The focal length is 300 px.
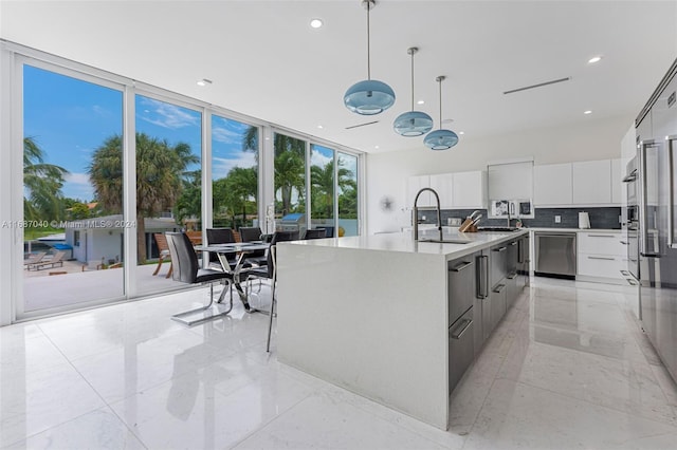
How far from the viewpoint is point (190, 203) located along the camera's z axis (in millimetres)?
4543

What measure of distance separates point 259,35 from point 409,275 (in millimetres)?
2656

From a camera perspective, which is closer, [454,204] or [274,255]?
[274,255]

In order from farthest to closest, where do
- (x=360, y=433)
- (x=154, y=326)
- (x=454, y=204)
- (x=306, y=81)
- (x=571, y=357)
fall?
(x=454, y=204) → (x=306, y=81) → (x=154, y=326) → (x=571, y=357) → (x=360, y=433)

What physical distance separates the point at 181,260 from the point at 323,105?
3.00 meters

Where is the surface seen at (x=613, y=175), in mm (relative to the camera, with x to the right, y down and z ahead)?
(4413, -791, 4883)

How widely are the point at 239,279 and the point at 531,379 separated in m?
2.75

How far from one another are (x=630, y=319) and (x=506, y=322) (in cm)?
129

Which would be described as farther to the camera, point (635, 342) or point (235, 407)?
point (635, 342)

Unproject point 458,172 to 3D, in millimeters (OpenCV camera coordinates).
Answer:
(2613, -1140, 6609)

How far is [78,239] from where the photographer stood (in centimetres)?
358

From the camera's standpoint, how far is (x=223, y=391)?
1.81m

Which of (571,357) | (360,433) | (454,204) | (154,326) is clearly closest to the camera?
(360,433)

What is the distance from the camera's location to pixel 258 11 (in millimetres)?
2525

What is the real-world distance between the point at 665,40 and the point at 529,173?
10.6 feet

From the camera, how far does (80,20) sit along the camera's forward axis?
8.68 feet

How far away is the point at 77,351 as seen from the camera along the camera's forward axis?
2404 millimetres

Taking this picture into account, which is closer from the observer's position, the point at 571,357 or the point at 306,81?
the point at 571,357

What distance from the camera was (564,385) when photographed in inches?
73.4

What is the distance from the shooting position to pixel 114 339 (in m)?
2.63

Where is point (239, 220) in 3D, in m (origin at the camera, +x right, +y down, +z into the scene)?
(-1.68, -0.08, 5.16)

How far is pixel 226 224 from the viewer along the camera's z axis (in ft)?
16.3

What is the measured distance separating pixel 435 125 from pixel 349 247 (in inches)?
177
